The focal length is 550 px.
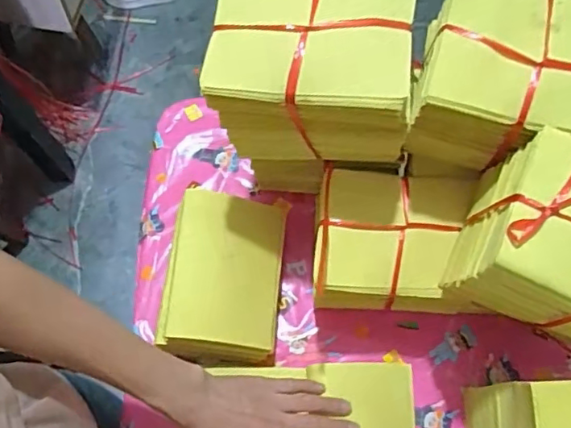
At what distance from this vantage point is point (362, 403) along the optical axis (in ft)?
1.760

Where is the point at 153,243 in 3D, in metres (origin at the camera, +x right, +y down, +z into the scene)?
(-0.155, 0.036, 0.656)

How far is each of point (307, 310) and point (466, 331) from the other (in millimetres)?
186

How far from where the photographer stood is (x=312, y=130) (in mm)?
484

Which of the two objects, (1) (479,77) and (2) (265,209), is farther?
(2) (265,209)

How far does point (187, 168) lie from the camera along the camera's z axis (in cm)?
69.0

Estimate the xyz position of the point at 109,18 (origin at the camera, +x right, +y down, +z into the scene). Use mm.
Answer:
(-507, -560, 1659)

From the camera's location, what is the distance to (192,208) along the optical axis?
57.7 cm

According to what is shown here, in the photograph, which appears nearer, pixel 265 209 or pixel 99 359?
pixel 99 359

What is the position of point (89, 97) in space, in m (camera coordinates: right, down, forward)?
(-0.539, -0.318, 1.575)

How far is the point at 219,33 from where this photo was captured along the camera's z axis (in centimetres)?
46.1

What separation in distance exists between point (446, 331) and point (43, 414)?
0.421 meters

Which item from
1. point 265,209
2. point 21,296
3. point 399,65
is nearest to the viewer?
point 21,296

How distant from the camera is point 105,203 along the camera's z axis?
1470 mm

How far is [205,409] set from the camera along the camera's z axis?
48.1 centimetres

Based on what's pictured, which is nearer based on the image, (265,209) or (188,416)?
(188,416)

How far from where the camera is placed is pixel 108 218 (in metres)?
1.446

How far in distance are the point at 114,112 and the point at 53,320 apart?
1.247 m

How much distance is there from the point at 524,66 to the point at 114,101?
1.334 meters

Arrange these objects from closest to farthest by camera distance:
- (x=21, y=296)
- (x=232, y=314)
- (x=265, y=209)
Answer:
1. (x=21, y=296)
2. (x=232, y=314)
3. (x=265, y=209)

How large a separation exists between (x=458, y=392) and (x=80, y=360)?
1.310 ft

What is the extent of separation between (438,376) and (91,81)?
1.320 metres

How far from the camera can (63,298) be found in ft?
1.344
